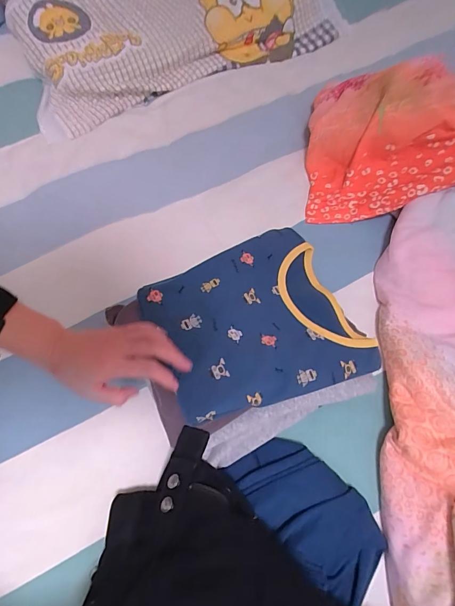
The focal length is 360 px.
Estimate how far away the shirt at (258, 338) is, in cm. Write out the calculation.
Edges: (183, 418), (373, 338)
Actual span ≈ 29.1 cm
Span in pixels = √((373 − 183)² + (418 − 338)²) = 206 px
Distance = focal length × actual span ÷ span in pixels = 360 × 29.1 ÷ 206 = 50.9 cm
